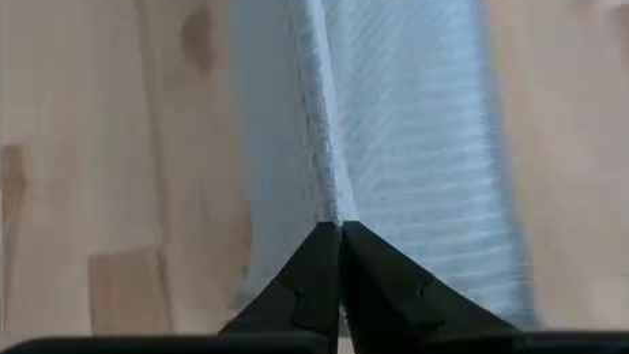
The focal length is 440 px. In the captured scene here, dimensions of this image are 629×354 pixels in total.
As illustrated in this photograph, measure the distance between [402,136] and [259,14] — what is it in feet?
0.304

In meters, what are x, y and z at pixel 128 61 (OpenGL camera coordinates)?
(-0.095, 0.059, -0.223)

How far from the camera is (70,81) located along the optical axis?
0.735 feet

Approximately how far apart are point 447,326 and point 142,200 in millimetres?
180

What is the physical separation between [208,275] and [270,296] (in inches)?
5.57

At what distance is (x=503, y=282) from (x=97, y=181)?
19.0 cm

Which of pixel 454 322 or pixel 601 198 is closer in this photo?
pixel 454 322

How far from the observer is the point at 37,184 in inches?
8.50

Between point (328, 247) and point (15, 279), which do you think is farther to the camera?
point (15, 279)

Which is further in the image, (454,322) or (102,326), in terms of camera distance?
(102,326)

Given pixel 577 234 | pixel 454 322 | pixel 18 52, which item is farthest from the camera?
pixel 18 52

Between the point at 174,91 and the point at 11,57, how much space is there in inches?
3.76

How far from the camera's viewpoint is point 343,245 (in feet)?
0.305

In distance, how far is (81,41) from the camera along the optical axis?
22.7cm

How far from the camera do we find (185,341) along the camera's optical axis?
3.6cm

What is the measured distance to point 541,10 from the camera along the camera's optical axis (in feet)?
0.684

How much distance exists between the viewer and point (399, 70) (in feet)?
0.683

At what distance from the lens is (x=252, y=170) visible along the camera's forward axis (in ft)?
0.679

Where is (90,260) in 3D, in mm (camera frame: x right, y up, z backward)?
(-106, -39, -208)

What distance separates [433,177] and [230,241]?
95 mm

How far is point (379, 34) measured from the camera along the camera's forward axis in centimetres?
21.1

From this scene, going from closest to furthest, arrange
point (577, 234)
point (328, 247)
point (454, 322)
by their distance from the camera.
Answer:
point (454, 322)
point (328, 247)
point (577, 234)

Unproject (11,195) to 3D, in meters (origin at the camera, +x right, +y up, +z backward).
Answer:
(-0.151, -0.009, -0.216)
